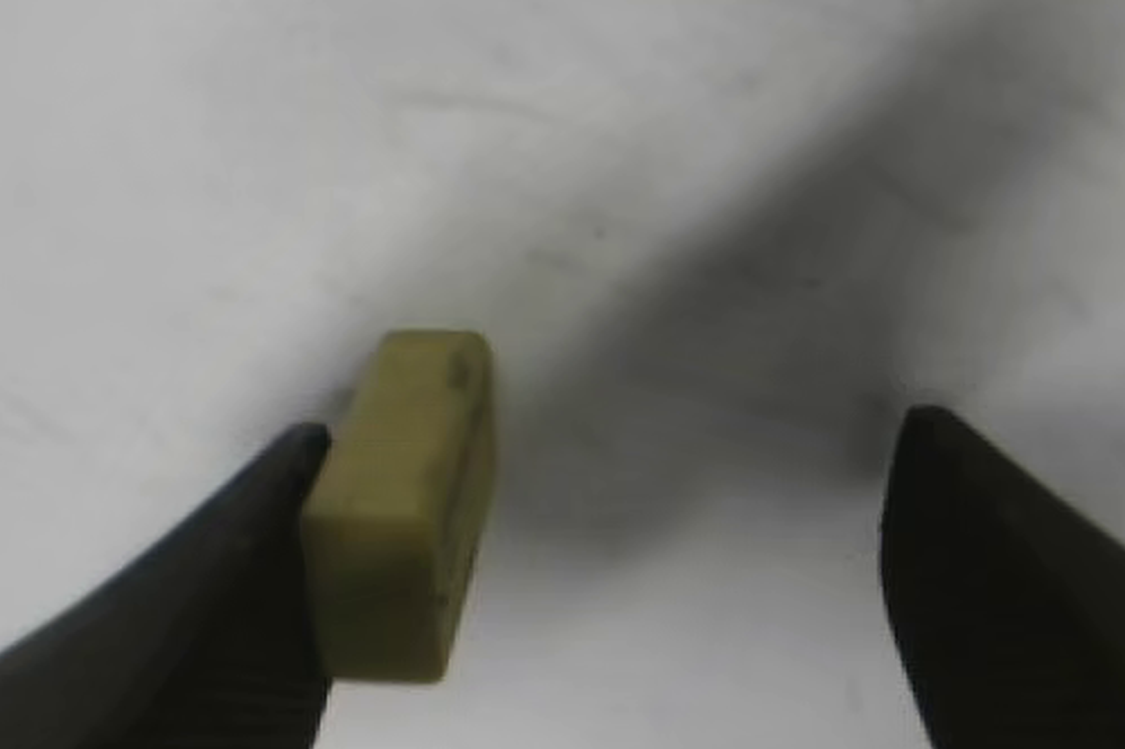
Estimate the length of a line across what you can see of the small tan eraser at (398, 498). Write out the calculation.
Physical span ≈ 3.7 cm
Opposite edges: (352, 679), (442, 330)
Span in pixels = sqrt((442 - 352)^2 + (679 - 330)^2) = 360 px
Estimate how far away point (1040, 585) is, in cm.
8.6
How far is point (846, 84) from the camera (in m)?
0.108
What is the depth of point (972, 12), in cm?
10.3
